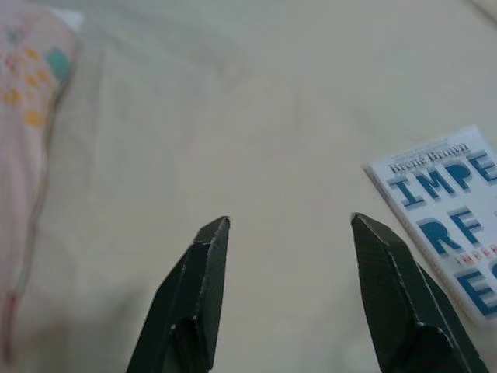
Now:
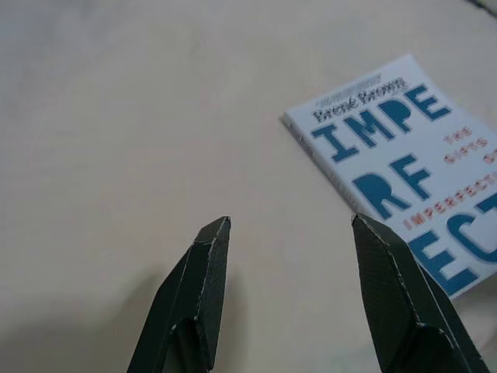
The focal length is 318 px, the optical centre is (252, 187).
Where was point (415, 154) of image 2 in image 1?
[469, 207]
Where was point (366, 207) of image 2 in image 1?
[427, 246]
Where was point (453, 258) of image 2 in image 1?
[493, 291]
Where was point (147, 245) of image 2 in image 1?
[272, 251]
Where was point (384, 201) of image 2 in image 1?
[440, 240]
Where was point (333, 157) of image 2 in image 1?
[404, 204]
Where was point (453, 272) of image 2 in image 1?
[492, 301]
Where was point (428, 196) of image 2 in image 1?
[476, 241]
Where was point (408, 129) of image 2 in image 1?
[466, 187]
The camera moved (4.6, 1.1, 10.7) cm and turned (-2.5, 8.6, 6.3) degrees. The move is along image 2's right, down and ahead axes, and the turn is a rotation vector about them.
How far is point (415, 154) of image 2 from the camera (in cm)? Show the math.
Match in image 1: (469, 207)
Lens distortion: small
Corrected for the turn = (469, 207) rotated by (2.5, -8.6, -6.3) degrees = (405, 173)
Disparity in y = 173 - 154 = 19 px
Pixels from centre = 173 - 187 = -14 px
Depth = (focal length × move down - pixels from centre × move ahead) / disparity = (318 × 1.1 - (-14) × 10.7) / 19 = (349.8 - (-149.8)) / 19 = 499.6 / 19 = 26.3 cm
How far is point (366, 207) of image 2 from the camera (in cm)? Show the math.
Match in image 1: (427, 246)
Lens distortion: small
Corrected for the turn = (427, 246) rotated by (2.5, -8.6, -6.3) degrees = (373, 213)
Disparity in x = 373 - 366 = 7 px, too small to triangulate
Depth by eye ≈ 23.3 cm
